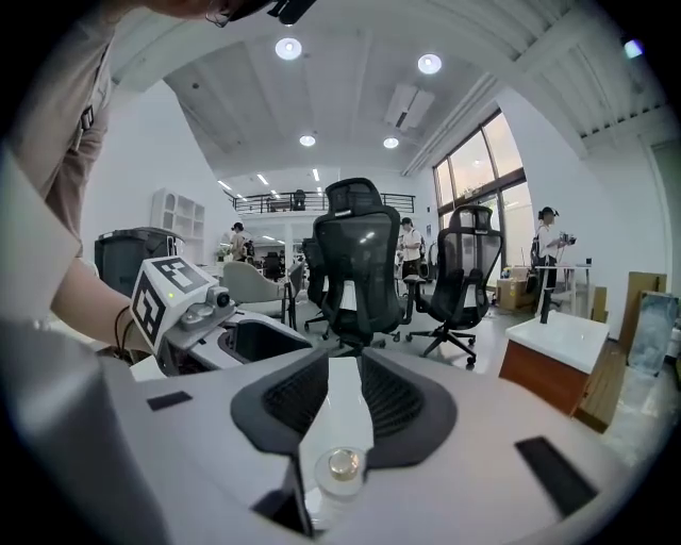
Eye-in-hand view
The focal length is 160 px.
Taking depth into account, the spot at pixel [485, 357] and the spot at pixel [286, 152] are 7.02 meters apart.
Taking depth into account, the spot at pixel [286, 130] and the spot at pixel [271, 260] are 4.35 meters apart.
Taking depth into account, the spot at pixel [369, 201] and the spot at pixel [305, 333] are 1.46 meters apart.
From the viewpoint of this photo, the spot at pixel [369, 201] is 0.75 meters away.
The spot at pixel [362, 171] lies at roughly 5.51 meters from the camera.
Of the spot at pixel [286, 130] and the spot at pixel [485, 357], the one farther from the camera is the spot at pixel [286, 130].
The camera sees the spot at pixel [271, 260] at a depth of 4.68 meters.
